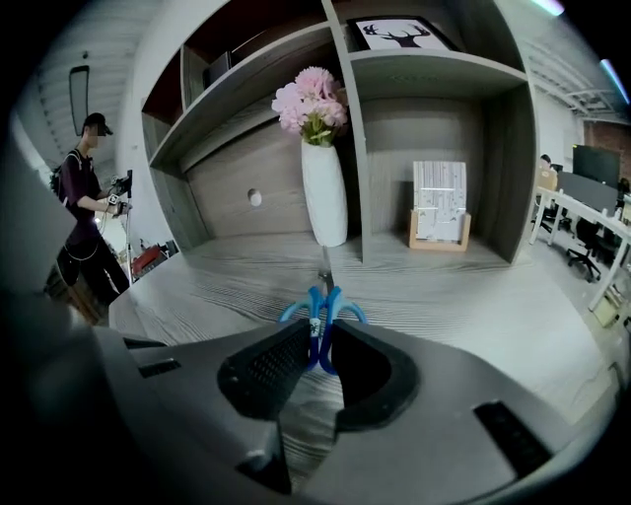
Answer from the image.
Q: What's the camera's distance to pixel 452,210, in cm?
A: roughly 19.5 centimetres
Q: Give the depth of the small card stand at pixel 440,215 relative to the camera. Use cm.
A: roughly 20.6 centimetres
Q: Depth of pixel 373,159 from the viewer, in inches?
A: roughly 10.0 inches
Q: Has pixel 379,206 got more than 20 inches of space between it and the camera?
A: no
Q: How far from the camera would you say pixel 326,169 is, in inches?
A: roughly 8.8 inches
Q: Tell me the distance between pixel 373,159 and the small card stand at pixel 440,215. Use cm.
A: roughly 16.0 centimetres
